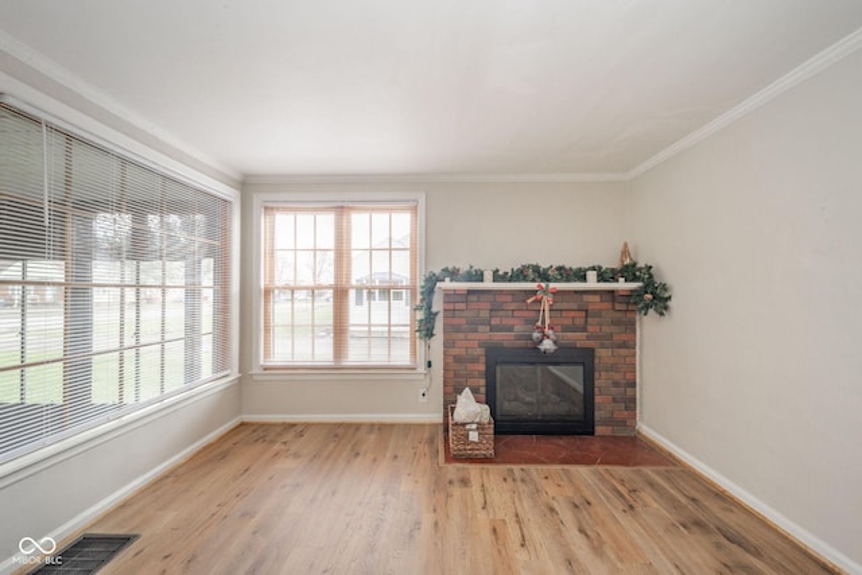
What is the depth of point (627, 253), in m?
3.576
